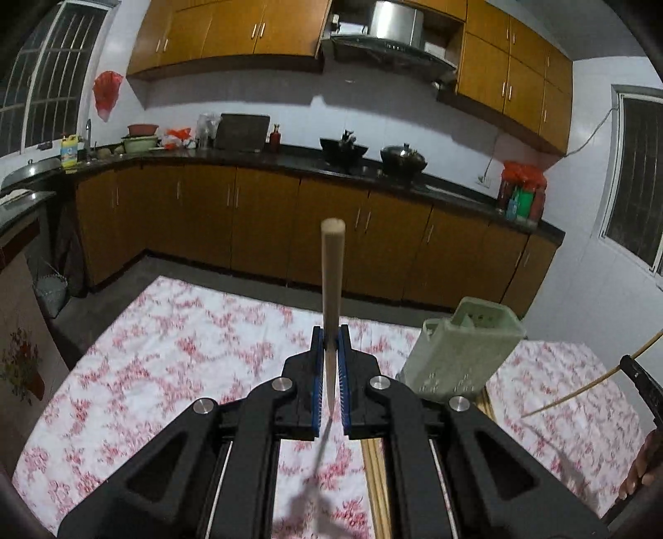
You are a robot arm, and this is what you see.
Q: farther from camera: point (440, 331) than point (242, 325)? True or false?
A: False.
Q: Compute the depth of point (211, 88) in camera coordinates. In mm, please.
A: 1517
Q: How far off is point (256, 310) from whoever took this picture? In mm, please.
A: 418
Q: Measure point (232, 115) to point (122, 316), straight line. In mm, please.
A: 1839
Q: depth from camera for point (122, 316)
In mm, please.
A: 309
